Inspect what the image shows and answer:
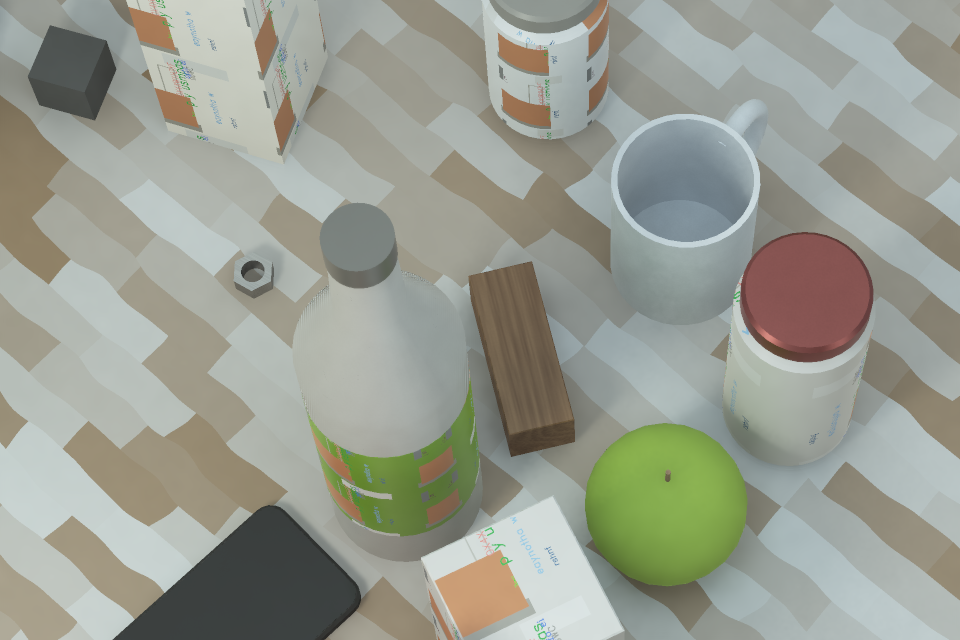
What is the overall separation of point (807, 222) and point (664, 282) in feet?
0.352

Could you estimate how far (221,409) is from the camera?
1.367m

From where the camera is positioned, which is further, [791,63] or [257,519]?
[791,63]

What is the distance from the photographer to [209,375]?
1.375m

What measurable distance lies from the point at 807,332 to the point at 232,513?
316 millimetres

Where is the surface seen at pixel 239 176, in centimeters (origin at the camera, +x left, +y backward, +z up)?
(12.7, -141.8, 7.6)

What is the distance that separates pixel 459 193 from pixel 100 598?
0.281 meters

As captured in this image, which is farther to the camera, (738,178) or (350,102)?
(350,102)

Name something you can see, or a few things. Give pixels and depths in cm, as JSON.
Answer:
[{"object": "block", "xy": [522, 359], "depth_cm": 133.7}, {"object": "jar", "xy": [797, 348], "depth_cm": 120.7}]

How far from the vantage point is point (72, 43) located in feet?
4.648

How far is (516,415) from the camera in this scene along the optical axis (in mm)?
1325

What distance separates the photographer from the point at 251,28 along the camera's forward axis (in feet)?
4.217

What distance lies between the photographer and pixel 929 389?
1356 mm

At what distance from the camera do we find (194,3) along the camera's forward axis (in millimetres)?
1280

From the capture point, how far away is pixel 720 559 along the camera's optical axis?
4.208 ft

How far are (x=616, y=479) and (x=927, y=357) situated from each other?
0.193m

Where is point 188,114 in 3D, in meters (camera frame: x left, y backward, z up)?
(0.152, -1.401, 0.107)
